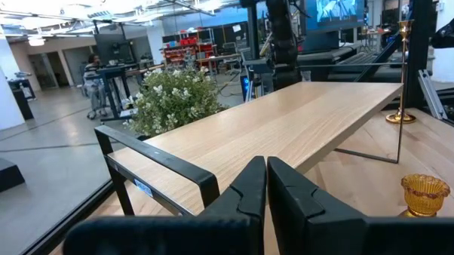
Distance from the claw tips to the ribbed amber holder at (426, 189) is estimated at 22.3 cm.
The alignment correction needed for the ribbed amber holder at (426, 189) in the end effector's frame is 17.3 cm right and 8.9 cm down.
